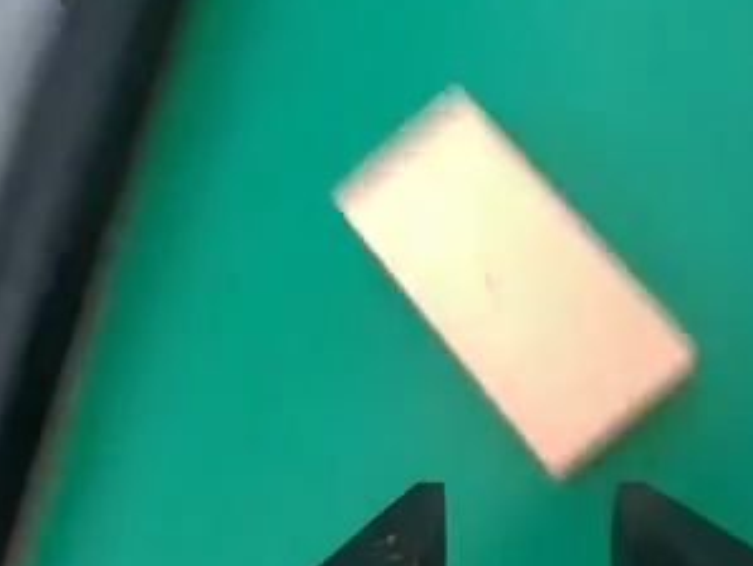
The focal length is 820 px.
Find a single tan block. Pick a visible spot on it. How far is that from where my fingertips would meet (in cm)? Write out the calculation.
Where the fingertips would meet: at (527, 535), depth ≈ 11.0 cm
Single tan block: at (511, 281), depth ≈ 12.7 cm
Ahead = object depth − fingertip depth = 12.7 − 11.0 = 1.7 cm
Right of the fingertips ≈ -0.1 cm
Down from the fingertips ≈ -3.6 cm
Distance = √(ahead² + right² + down²) = √(1.7² + (-0.1)² + (-3.6)²) = 4.0 cm
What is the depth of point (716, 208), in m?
0.132
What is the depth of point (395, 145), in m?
0.146
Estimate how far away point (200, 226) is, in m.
0.153
